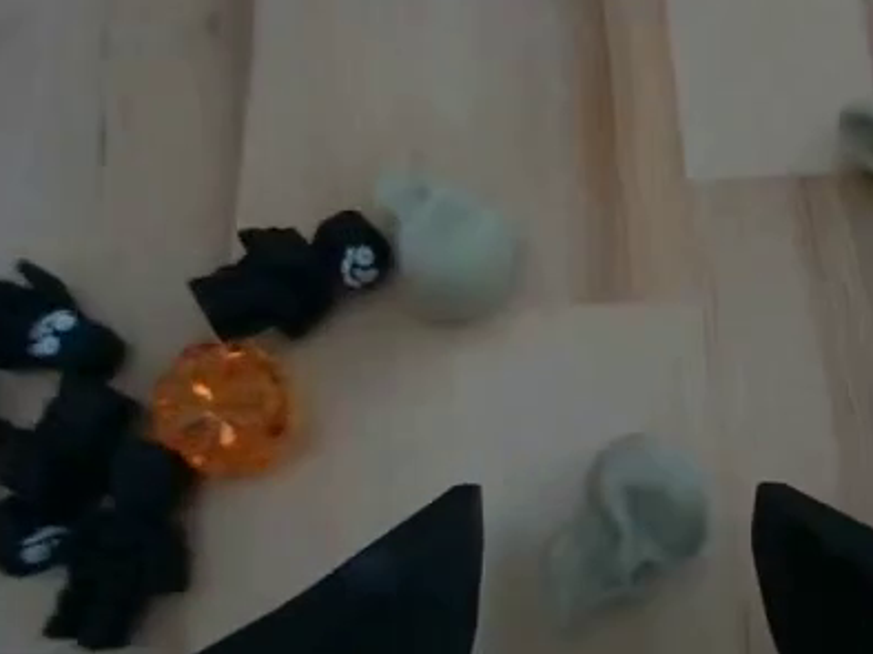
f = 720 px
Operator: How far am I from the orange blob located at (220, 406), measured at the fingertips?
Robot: Distance is 2.7 in.
